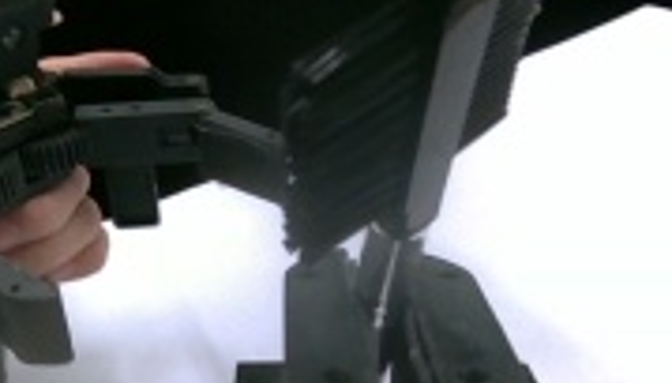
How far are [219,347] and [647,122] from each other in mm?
273

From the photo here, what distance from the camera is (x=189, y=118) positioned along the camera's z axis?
286mm

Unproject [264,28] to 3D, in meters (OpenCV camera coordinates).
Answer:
(-0.093, -0.208, 1.072)

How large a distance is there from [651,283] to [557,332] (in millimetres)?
48

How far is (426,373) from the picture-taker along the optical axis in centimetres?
8.3

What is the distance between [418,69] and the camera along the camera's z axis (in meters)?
0.08

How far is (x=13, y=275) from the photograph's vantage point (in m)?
0.20

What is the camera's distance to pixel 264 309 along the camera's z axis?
40.8 centimetres

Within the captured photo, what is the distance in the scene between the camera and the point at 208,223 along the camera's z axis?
0.50m

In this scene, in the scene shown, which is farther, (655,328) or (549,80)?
(549,80)

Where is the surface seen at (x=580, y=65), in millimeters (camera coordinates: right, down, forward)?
(163, -83, 564)

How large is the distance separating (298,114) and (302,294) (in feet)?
0.08

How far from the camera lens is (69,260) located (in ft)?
1.01

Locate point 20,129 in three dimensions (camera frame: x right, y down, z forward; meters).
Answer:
(-0.105, -0.020, 0.270)

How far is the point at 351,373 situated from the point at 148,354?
34.0 cm

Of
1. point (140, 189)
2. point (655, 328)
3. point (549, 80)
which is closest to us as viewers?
point (140, 189)

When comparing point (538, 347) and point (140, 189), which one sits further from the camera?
point (538, 347)

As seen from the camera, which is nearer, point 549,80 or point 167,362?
point 167,362

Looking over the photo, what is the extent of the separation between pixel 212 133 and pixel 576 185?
0.23 m

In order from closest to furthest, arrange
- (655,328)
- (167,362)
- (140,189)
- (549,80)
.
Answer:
(140,189) → (655,328) → (167,362) → (549,80)

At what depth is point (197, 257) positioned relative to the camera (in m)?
0.47

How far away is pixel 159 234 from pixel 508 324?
0.24m

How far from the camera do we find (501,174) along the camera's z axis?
0.47 meters
